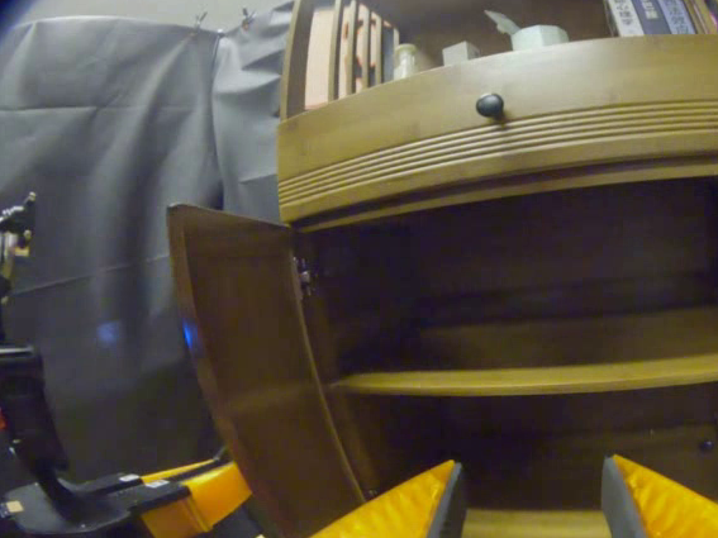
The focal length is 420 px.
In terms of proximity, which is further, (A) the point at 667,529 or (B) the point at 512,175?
(B) the point at 512,175

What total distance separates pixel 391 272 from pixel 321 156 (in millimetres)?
323

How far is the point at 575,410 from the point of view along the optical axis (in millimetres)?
675

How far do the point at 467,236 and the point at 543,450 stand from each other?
505 mm

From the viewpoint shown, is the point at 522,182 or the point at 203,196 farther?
the point at 203,196

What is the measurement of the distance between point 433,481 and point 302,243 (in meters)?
0.445

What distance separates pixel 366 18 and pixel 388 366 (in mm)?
851

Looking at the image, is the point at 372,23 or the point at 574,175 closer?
the point at 574,175

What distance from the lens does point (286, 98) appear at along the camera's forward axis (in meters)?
0.548

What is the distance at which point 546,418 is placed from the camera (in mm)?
709

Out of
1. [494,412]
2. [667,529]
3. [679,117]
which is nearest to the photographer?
[667,529]

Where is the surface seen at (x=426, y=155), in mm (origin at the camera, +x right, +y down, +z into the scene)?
(61, -132, 399)

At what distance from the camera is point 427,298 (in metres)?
0.826

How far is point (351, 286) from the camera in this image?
0.629 meters

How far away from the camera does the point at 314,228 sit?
0.522 m

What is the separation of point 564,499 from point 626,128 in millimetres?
596

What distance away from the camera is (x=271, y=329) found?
44.3cm

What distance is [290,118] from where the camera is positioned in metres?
0.523

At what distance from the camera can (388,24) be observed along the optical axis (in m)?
0.844

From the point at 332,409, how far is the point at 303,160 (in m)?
0.353

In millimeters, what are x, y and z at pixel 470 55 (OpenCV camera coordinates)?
(165, -462, 658)

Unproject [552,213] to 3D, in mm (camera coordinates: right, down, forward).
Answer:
(344, -121, 670)

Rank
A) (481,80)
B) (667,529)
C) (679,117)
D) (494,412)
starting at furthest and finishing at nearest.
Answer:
1. (494,412)
2. (481,80)
3. (679,117)
4. (667,529)
